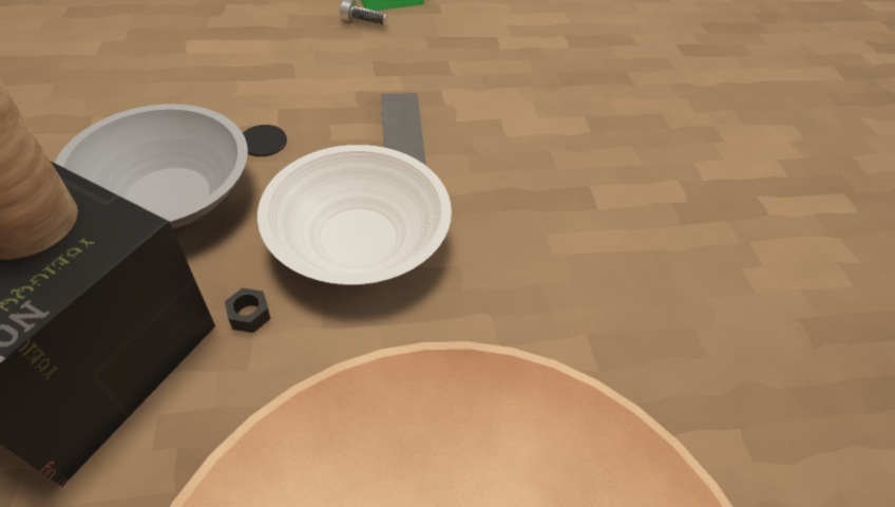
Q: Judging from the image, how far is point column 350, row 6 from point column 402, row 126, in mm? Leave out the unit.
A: 123
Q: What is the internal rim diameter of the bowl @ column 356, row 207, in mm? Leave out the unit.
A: 77
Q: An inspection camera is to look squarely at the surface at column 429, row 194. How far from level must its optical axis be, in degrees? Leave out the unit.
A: 38
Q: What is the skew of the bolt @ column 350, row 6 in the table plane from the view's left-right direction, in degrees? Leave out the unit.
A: 18
